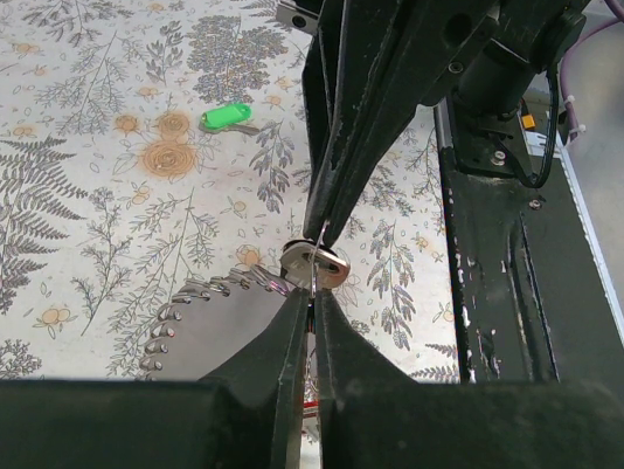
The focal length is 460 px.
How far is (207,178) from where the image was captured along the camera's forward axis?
36.9 cm

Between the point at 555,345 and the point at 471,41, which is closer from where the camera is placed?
the point at 471,41

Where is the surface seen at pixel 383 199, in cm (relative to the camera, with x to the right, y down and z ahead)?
(6.0, -2.9, 38.0)

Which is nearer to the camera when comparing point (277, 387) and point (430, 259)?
point (277, 387)

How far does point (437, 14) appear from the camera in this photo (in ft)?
0.422

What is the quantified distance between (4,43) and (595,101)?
24.09 inches

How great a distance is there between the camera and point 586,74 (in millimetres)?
527

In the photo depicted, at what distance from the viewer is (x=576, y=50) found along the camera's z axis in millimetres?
555

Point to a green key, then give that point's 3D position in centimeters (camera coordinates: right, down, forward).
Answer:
(227, 115), at (-7.5, -10.6, 40.8)

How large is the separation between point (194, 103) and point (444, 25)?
1.078 ft

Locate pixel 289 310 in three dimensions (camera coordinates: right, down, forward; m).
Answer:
(-0.006, 0.020, 0.121)

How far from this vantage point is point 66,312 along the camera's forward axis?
0.953 ft

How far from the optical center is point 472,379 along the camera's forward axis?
0.972 ft

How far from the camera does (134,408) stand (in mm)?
33

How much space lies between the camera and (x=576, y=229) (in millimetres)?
380

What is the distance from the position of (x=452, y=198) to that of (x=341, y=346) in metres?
0.320

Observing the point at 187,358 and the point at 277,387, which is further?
the point at 187,358

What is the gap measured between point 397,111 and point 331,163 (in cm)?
2.6
